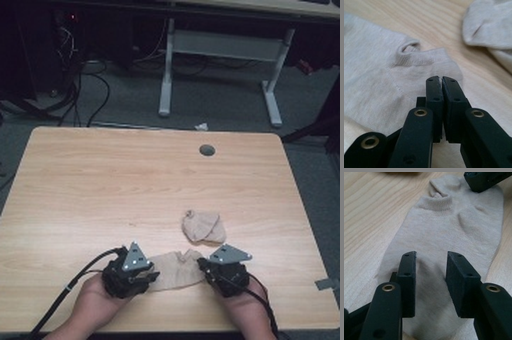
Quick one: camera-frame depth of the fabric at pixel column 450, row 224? About 13.6 cm from the camera.
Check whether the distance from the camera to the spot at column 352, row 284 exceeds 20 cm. No
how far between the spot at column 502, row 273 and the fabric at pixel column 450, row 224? About 6.0 cm apart.
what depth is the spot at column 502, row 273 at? It's about 13.1 cm away.
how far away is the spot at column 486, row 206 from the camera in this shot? About 15.7 cm from the camera.
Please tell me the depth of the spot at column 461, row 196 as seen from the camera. Roughly 16.2 cm.
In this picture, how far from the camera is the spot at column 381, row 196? I'd estimate 15.9 cm.
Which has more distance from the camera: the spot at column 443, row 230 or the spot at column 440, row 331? Looks like the spot at column 443, row 230.
